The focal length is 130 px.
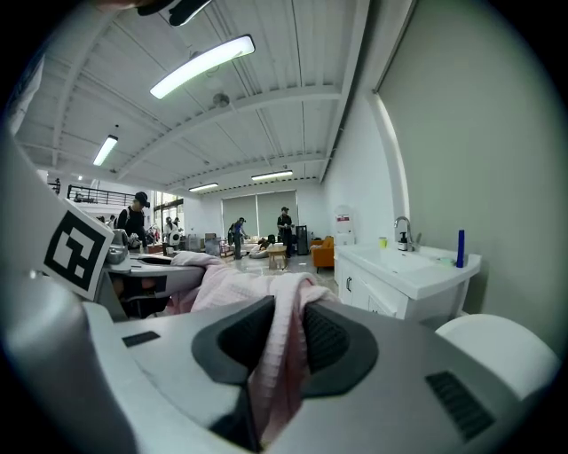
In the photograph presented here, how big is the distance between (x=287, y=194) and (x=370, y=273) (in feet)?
14.468

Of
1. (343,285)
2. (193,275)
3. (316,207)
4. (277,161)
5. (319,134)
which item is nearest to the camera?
(193,275)

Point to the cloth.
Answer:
[282,341]

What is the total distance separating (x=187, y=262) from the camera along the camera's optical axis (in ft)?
0.481

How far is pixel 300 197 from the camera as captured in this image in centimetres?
464.4

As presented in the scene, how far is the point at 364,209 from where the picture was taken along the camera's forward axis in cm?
164.5

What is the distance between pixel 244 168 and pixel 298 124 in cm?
193.8

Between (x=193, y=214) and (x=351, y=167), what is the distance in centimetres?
595.6

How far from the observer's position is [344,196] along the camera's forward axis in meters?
2.467

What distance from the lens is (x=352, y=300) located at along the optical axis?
878 mm

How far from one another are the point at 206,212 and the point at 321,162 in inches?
186.51

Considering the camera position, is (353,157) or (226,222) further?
(226,222)

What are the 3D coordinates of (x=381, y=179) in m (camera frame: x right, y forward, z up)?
(0.972, 1.150, 0.529)

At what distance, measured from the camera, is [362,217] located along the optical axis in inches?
67.45

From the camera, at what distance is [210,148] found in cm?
243.1

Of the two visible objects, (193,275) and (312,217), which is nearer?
(193,275)

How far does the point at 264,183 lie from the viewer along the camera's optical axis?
4.746 m

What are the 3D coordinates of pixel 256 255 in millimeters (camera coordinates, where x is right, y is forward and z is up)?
(-1052, 4654, -891)
